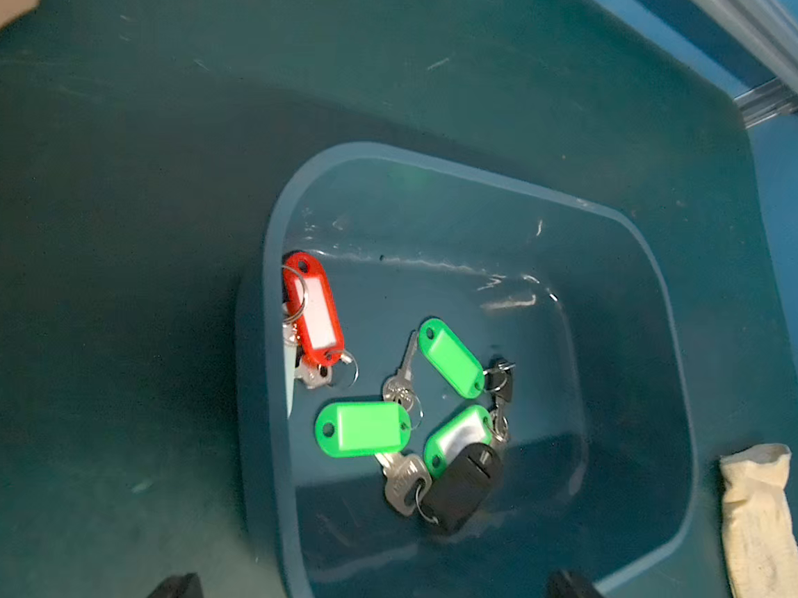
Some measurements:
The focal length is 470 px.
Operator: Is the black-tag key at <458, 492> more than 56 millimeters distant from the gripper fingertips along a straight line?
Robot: Yes
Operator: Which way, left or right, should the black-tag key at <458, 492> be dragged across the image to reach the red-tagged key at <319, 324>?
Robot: Left
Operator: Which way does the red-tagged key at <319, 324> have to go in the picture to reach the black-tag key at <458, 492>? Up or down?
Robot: Down
